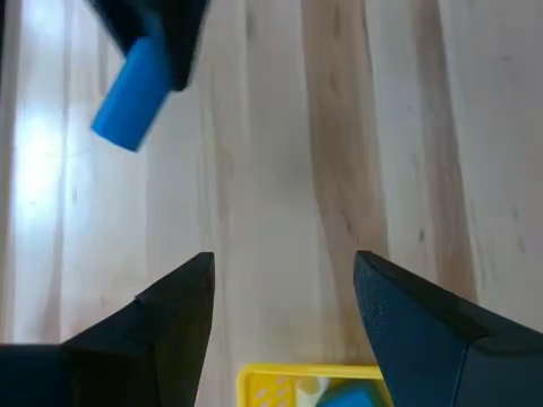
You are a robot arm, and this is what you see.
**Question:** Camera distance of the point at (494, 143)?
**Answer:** 21.4 cm

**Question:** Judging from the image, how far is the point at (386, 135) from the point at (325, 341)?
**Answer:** 13.6 cm

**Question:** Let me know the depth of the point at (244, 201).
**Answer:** 26.0 cm

